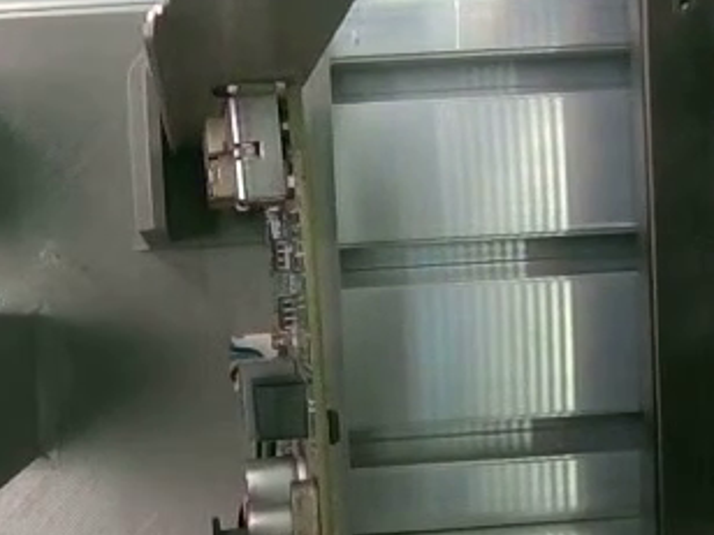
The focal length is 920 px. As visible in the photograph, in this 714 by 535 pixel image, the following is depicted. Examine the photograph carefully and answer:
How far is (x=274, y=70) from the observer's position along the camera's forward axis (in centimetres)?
10.6

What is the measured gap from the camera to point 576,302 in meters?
0.208

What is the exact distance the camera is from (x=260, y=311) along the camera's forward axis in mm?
194

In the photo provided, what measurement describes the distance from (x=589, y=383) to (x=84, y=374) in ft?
0.362

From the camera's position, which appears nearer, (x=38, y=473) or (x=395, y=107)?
(x=38, y=473)

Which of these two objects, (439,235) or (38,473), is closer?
(38,473)

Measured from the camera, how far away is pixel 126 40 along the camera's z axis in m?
0.191

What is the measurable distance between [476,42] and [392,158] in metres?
0.031

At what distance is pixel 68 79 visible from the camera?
18.9 cm

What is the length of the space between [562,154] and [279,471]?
111 millimetres

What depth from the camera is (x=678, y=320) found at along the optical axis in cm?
19.3

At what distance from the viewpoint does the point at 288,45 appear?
9.6 centimetres

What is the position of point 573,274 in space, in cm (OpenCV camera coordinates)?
(4.7, 0.2, 20.9)

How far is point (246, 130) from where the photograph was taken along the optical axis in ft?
0.382

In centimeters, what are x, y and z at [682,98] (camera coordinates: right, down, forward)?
(6.3, -3.3, 19.5)

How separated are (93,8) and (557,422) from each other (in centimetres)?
13.5

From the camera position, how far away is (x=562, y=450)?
207 millimetres

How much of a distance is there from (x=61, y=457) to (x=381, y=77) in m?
0.107

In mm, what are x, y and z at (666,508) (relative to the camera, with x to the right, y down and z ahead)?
(63, 50, 192)

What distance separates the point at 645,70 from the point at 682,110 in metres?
0.011
